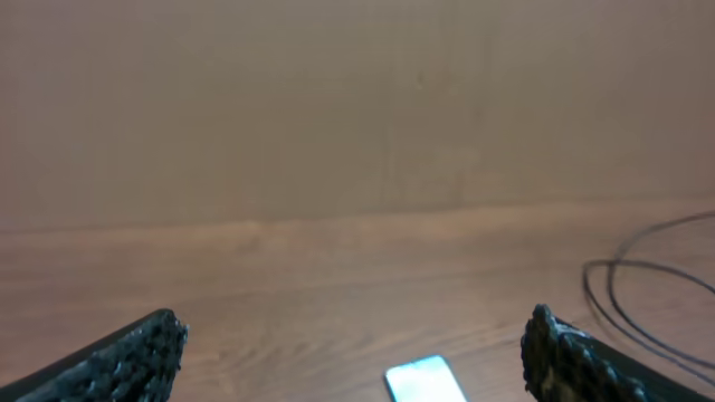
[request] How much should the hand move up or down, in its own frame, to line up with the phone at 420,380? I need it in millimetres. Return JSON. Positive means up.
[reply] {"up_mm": -284}
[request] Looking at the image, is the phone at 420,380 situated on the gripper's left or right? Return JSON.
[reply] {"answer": "right"}
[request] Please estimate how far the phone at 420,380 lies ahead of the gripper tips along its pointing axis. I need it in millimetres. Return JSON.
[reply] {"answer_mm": 204}
